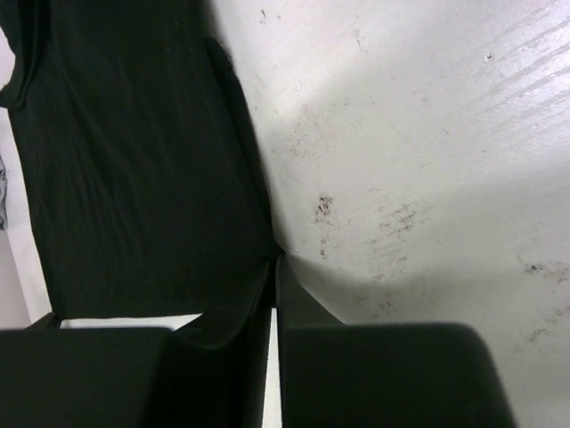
Question: distance from camera to the spot at pixel [380, 47]?
Answer: In this image, the depth of the spot at pixel [380, 47] is roughly 10.6 centimetres.

Question: For the log: distance between the garment at [134, 178] and the spot at pixel [205, 134]?
Answer: Taking depth into account, the garment at [134, 178] and the spot at pixel [205, 134] are 8.5 centimetres apart.

Question: How far back from the lens is the spot at pixel [100, 90]?
Answer: The spot at pixel [100, 90] sits 23.6 centimetres from the camera.

